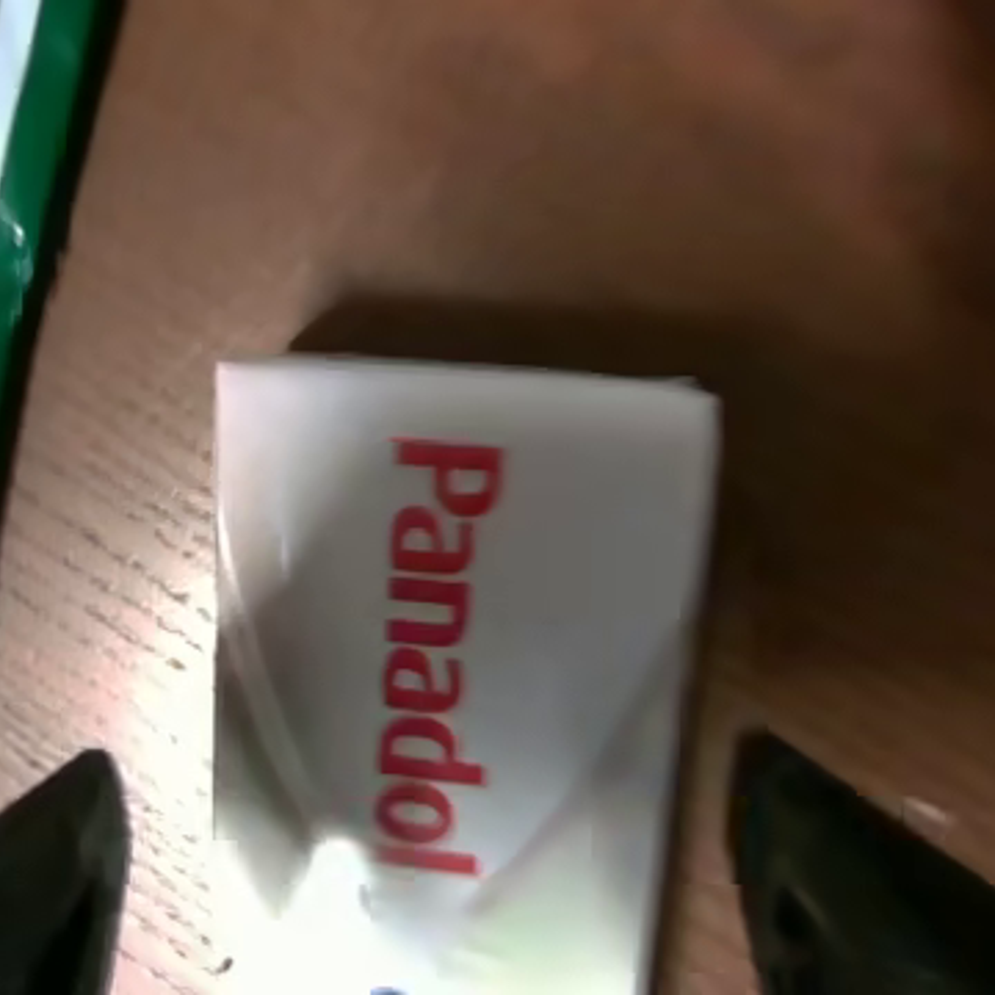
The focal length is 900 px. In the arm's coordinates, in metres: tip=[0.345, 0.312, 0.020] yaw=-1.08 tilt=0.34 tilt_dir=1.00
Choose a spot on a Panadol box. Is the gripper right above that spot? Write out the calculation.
Panadol box: pixel (471, 689)
Going straight down, the gripper lands at: (404, 823)
Offset right in the picture ≈ 0.008 m
Offset up in the picture ≈ 0.016 m
Picture right, in the arm's axes = (cos(yaw), sin(yaw)) = (cos(-1.08), sin(-1.08)) = (0.471, -0.882)
Picture up, in the arm's axes = (-sin(yaw), cos(yaw)) = (0.882, 0.471)
Move = offset right × picture right + offset up × picture up = 0.008 × (0.471, -0.882) + 0.016 × (0.882, 0.471) = (0.018, 0.000) m
New position = tip + move = (0.345, 0.312) + (0.018, 0.000) = (0.363, 0.312) m
Distance to move = √(0.018² + 0.000²) = 0.018 m
Lined up (within 0.02 m)? 0.018 < 0.02, so yes
